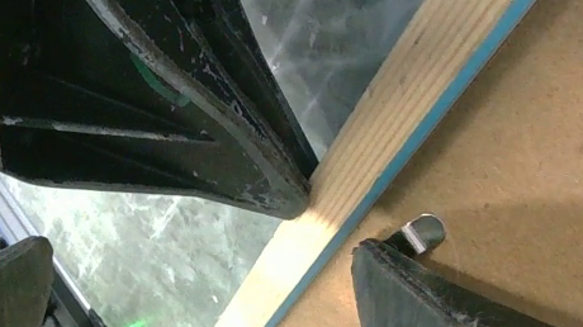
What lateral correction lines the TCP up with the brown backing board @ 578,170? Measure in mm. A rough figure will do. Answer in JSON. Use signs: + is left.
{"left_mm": -73}
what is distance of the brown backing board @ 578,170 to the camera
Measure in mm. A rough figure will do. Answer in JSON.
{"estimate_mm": 104}
